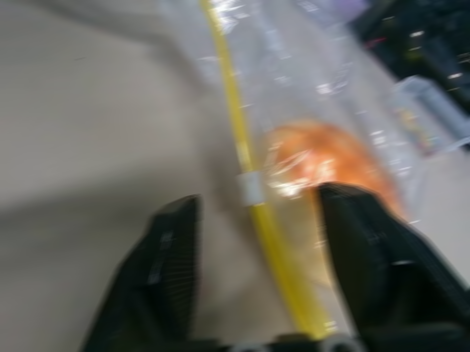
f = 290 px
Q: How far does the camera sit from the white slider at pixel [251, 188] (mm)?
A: It's 120 mm away.
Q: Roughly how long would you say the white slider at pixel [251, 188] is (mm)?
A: That's around 14 mm.
